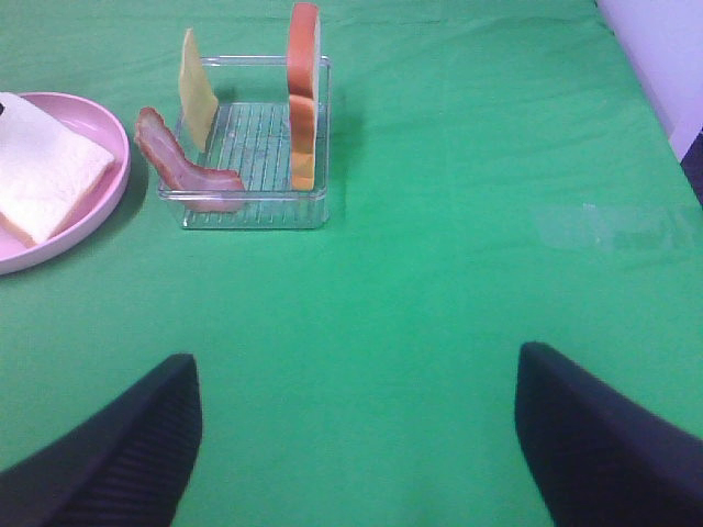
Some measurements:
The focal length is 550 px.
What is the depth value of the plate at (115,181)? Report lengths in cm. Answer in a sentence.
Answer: From the look of it, the plate at (115,181) is 46 cm from the camera.
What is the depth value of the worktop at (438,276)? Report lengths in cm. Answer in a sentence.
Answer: From the look of it, the worktop at (438,276) is 43 cm from the camera.
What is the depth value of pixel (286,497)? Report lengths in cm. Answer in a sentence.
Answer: From the look of it, pixel (286,497) is 33 cm from the camera.
